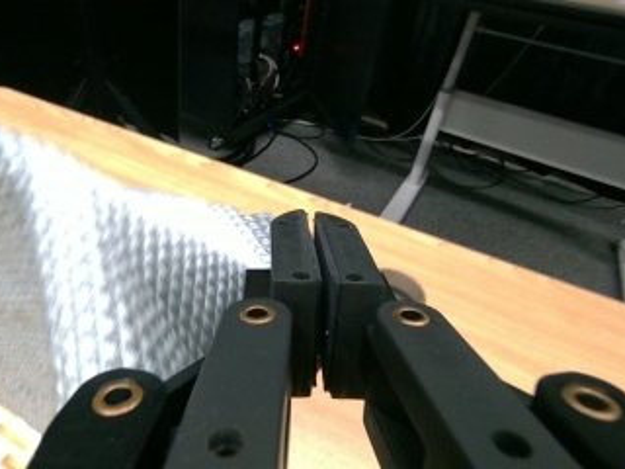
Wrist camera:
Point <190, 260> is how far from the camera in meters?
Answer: ~0.10m.
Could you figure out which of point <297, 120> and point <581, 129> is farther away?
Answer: Point <297, 120>.
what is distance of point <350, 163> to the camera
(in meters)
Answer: ~1.72m.
